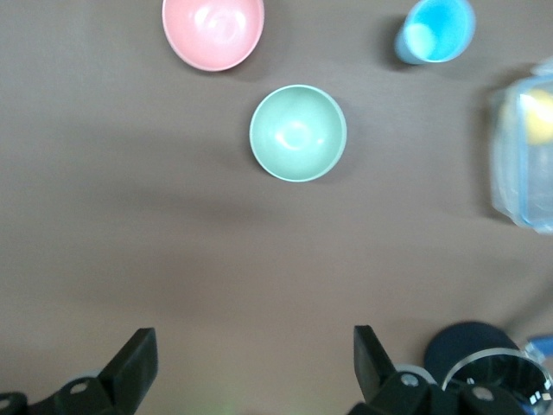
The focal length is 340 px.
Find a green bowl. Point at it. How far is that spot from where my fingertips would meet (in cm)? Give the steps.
Where the fingertips would meet: pixel (256, 330), depth ≈ 16.4 cm
Green bowl: pixel (298, 130), depth ≈ 51.5 cm
Ahead = object depth - fingertip depth = 51.5 - 16.4 = 35.1 cm
Right of the fingertips ≈ 4.1 cm
Down from the fingertips ≈ -18.1 cm
Straight-line distance = √(ahead² + right² + down²) = √(35.1² + 4.1² + (-18.1)²) = 39.7 cm
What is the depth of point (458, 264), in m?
0.56
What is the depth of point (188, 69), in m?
0.50
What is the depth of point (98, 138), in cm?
52.7
